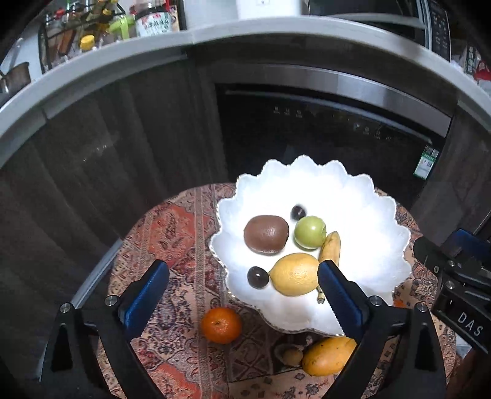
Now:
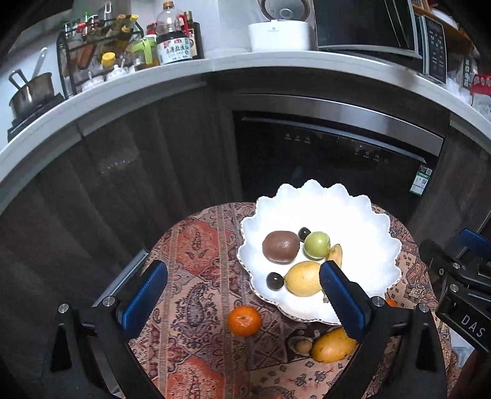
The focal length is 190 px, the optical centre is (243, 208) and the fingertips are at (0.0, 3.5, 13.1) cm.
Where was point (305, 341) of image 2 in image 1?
[294, 350]
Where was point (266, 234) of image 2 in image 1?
[248, 219]
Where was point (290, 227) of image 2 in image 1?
[278, 211]
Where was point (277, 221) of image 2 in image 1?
[263, 204]
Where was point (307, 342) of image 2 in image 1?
[297, 352]
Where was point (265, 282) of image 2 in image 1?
[246, 279]
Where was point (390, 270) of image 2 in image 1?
[396, 264]
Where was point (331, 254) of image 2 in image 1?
[327, 244]
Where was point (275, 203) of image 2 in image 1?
[259, 182]
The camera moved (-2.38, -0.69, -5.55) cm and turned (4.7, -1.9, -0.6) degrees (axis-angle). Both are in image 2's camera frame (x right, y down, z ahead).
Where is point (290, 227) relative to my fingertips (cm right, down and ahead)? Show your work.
In image 1: (278, 211)
Lens distortion: small
Corrected for the turn = (278, 211) rotated by (-4.7, 1.9, 0.6) degrees = (285, 227)
Disparity in x = 285 − 290 = -5 px, too small to triangulate
Depth ≈ 36.8 cm
Right of the camera ≈ 9.4 cm
Down from the camera ≈ 3.8 cm
Offset = (right, down, depth) − fingertips = (9.4, 3.8, 36.8) − (0.0, 3.5, 13.1) = (9.4, 0.3, 23.7) cm
Is that point where the fingertips would close? no
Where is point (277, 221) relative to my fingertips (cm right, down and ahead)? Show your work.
In image 1: (263, 204)
Lens distortion: small
Corrected for the turn = (263, 204) rotated by (-4.7, 1.9, 0.6) degrees = (269, 220)
Disparity in x = 269 − 277 = -8 px, too small to triangulate
Depth ≈ 36.6 cm
Right of the camera ≈ 6.7 cm
Down from the camera ≈ 2.6 cm
Offset = (right, down, depth) − fingertips = (6.7, 2.6, 36.6) − (0.0, 3.5, 13.1) = (6.7, -0.9, 23.5) cm
Is that point where the fingertips would close? no
